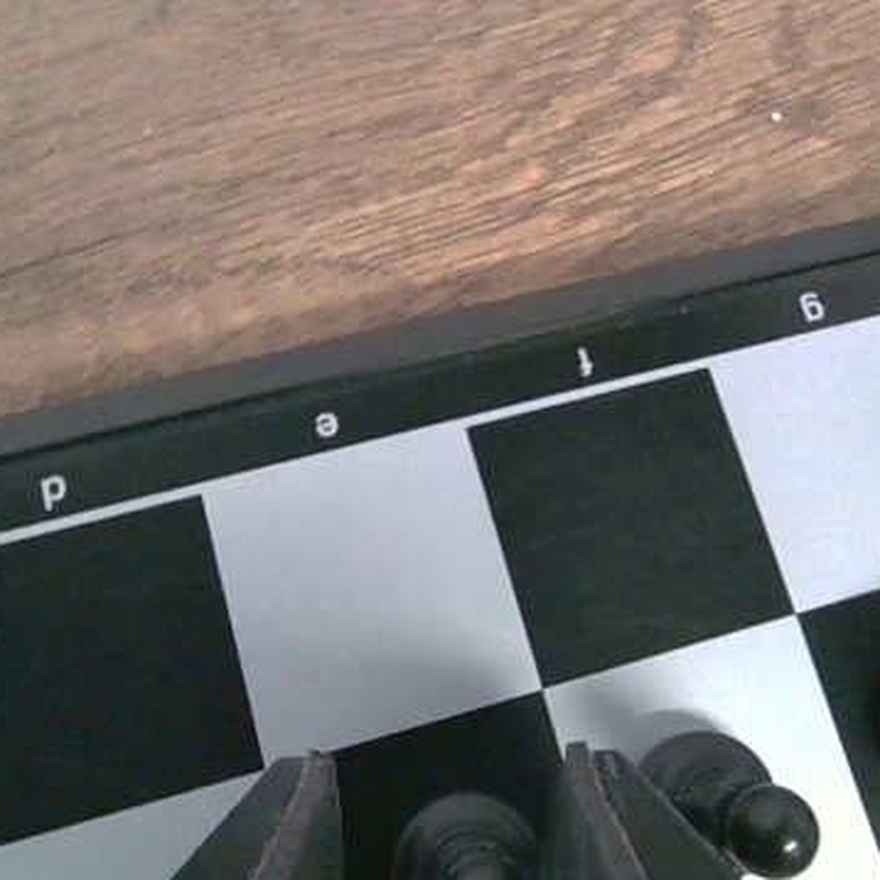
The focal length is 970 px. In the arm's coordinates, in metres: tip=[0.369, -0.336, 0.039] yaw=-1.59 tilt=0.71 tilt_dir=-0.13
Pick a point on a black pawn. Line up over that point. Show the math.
Black pawn: pixel (468, 873)
Where the gripper would land: (445, 804)
Error right in the image: about 0.002 m
Error up in the image: about -0.007 m
Image right, in the arm's axes = (cos(yaw), sin(yaw)) = (cos(-1.59), sin(-1.59)) = (-0.019, -1.000)
Image up, in the arm's axes = (-sin(yaw), cos(yaw)) = (1.000, -0.019)
Move = error right * image right + error up * image up = 0.002 * (-0.019, -1.000) + (-0.007) * (1.000, -0.019) = (-0.007, -0.002) m
Target = tip + move = (0.369, -0.336) + (-0.007, -0.002) = (0.362, -0.338) m
Distance to move = sqrt((-0.007)^2 + (-0.002)^2) = 0.007 m
Already lined up (within 0.02 m)? 0.007 < 0.02, so yes
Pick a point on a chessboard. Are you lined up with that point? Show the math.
Chessboard: pixel (72, 662)
Where the gripper would land: (445, 804)
Error right in the image: about -0.040 m
Error up in the image: about 0.015 m
Image right, in the arm's axes = (cos(yaw), sin(yaw)) = (cos(-1.59), sin(-1.59)) = (-0.019, -1.000)
Image up, in the arm's axes = (-sin(yaw), cos(yaw)) = (1.000, -0.019)
Move = error right * image right + error up * image up = -0.040 * (-0.019, -1.000) + 0.015 * (1.000, -0.019) = (0.016, 0.040) m
Target = tip + move = (0.369, -0.336) + (0.016, 0.040) = (0.385, -0.296) m
Distance to move = sqrt(0.016^2 + 0.040^2) = 0.043 m
Lined up (within 0.02 m)? 0.043 >= 0.02, so no
